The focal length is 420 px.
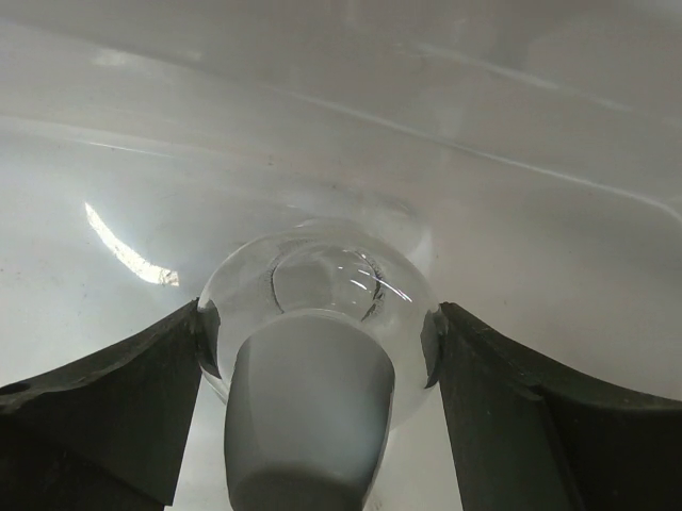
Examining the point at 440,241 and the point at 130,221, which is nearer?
the point at 130,221

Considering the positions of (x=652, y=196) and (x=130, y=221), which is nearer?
(x=130, y=221)

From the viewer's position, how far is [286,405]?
0.341 feet

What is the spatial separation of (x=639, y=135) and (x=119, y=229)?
0.888 feet

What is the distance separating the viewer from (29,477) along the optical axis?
63mm

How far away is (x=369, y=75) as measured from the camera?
0.19 metres

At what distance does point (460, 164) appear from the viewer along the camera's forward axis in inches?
8.21

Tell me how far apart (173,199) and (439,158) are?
0.414 ft

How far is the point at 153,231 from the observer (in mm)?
183

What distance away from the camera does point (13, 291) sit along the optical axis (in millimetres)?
175

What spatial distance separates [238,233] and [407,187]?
8.4 centimetres

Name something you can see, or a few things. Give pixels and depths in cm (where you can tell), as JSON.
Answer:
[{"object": "tub floor", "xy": [522, 266], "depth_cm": 22.9}, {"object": "clear round glass flask", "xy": [320, 282]}]

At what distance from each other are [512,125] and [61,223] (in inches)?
8.41

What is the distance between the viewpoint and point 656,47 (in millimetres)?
219

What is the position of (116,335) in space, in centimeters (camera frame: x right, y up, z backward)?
(-10.4, -3.4, -18.9)

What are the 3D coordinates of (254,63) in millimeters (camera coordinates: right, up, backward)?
(-38, 85, -178)

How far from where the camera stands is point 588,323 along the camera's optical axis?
24.9 centimetres

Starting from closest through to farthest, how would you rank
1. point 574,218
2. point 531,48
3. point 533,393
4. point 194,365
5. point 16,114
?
point 533,393 < point 194,365 < point 16,114 < point 531,48 < point 574,218
